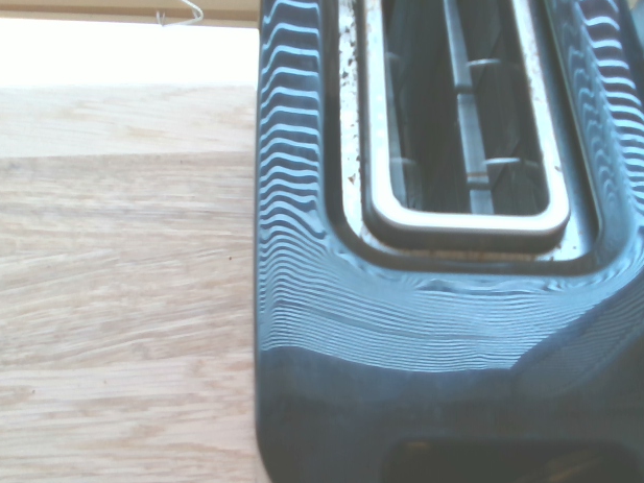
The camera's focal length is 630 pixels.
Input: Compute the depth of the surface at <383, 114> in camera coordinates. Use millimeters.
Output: 123 mm
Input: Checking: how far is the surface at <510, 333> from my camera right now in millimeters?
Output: 104 mm
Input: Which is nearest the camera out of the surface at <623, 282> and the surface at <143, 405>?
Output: The surface at <623, 282>
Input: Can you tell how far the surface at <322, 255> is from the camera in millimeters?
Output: 107 mm
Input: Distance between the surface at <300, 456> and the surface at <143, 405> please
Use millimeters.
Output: 159 mm
